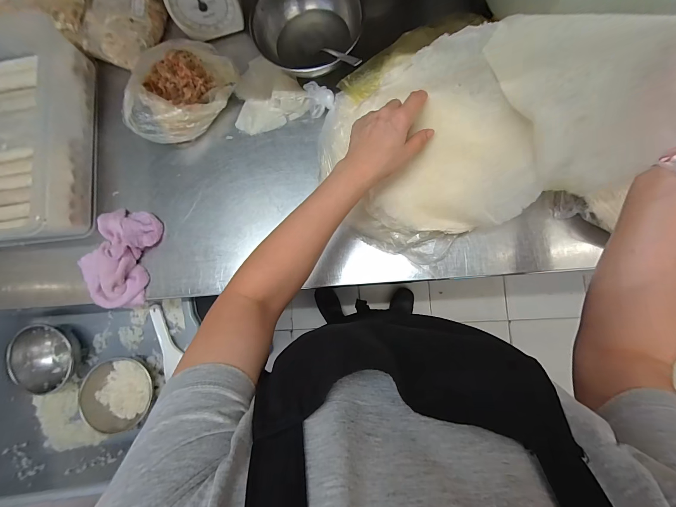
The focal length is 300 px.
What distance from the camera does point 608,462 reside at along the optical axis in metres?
0.176

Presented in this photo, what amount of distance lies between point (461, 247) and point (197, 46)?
543mm

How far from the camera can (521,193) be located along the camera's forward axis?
0.387 metres

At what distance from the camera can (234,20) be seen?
52.3cm

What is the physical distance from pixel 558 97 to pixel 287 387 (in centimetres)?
41.2

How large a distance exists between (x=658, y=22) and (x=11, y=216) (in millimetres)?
904

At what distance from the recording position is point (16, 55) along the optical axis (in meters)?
0.540

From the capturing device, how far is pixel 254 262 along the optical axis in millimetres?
324

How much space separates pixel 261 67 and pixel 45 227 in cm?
42.4

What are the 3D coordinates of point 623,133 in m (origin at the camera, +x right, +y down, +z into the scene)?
(0.291, -0.122, 0.308)

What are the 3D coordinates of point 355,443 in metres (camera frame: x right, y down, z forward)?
(0.010, 0.109, 0.173)

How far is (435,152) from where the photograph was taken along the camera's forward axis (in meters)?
0.408

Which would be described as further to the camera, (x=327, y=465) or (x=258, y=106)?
(x=258, y=106)

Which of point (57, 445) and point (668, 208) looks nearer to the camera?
point (668, 208)

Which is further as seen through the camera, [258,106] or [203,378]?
[258,106]

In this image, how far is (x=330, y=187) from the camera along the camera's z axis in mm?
350

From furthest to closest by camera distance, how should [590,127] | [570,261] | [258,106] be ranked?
[258,106] → [570,261] → [590,127]

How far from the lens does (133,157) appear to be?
550 mm

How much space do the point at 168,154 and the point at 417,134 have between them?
44.0 cm

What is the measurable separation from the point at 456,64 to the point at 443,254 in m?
0.246

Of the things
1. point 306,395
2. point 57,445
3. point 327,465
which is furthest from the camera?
point 57,445

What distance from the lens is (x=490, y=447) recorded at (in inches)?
7.12

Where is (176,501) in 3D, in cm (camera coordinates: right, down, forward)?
(-7.7, 11.8, 14.3)
